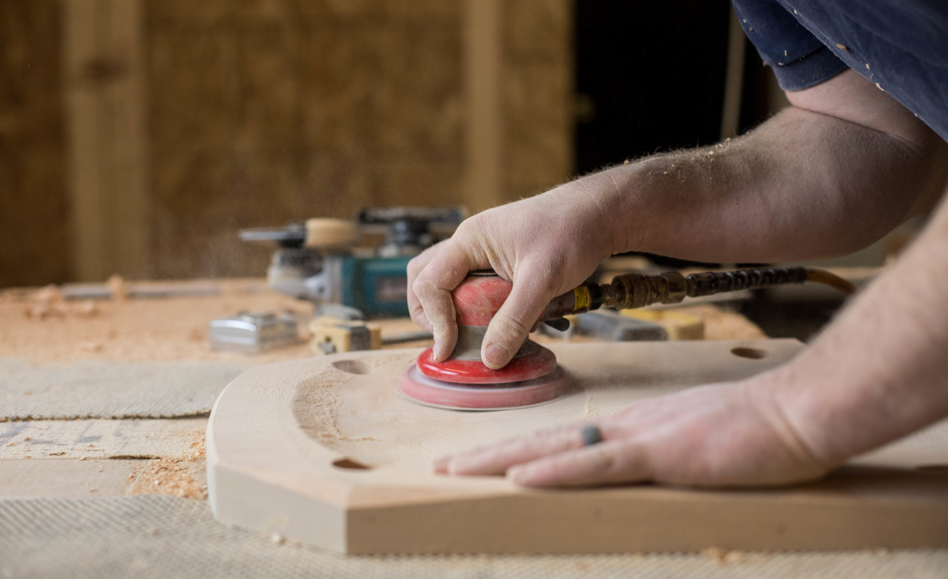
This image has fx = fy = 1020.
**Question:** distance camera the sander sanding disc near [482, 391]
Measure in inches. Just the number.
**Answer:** 34.6

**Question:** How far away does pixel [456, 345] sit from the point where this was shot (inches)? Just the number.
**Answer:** 35.6

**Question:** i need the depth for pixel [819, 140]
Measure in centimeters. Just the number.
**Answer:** 100.9

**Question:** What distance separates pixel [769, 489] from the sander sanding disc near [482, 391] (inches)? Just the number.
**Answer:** 11.0

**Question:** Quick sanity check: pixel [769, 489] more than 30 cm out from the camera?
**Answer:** Yes.

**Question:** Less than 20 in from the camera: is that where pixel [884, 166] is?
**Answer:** No.

